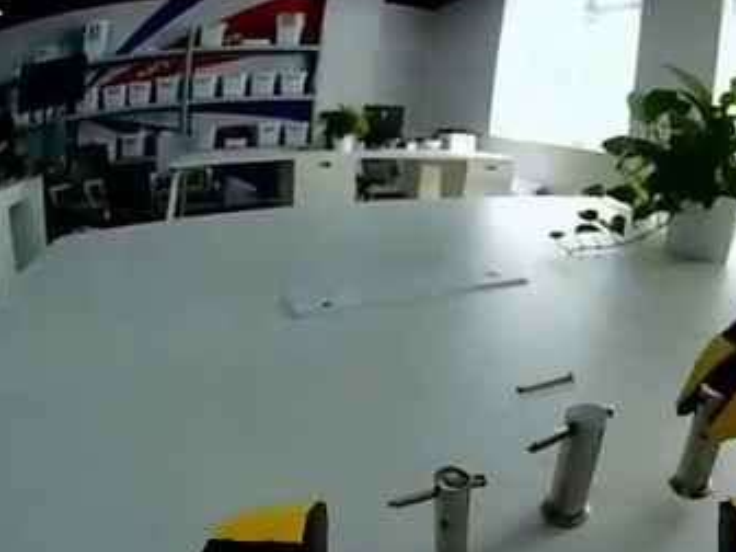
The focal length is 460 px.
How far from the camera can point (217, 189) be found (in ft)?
14.744

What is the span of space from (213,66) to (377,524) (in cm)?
516.3

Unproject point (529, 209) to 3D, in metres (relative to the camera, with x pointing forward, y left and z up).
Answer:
(1.053, -0.378, 0.163)

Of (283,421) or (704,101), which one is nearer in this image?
(283,421)

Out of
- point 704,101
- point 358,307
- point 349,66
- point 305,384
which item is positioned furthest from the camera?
point 349,66

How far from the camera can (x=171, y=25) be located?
438.9 cm

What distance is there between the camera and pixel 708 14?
1867 mm

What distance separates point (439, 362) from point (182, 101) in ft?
15.899

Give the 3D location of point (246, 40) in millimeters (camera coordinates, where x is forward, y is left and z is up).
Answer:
(4523, 1492, 2501)

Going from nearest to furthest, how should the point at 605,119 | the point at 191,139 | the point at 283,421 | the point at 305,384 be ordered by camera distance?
the point at 283,421 → the point at 305,384 → the point at 605,119 → the point at 191,139

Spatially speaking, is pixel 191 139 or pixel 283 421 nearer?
pixel 283 421

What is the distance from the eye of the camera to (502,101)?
405.7 cm

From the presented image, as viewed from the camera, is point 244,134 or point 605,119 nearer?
point 605,119

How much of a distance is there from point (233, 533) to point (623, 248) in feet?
2.682

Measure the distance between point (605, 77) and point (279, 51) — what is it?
3.372 metres

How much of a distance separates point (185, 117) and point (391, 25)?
2.563 meters

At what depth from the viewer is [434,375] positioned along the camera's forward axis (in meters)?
0.345

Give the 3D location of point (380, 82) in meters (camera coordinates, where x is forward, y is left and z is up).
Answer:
(5.125, -0.028, 2.241)

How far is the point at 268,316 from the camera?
46.0 centimetres

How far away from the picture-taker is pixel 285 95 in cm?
471.5

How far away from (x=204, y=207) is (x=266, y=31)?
2130mm

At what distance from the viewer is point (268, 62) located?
463.8 centimetres

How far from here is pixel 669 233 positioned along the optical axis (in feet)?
2.351
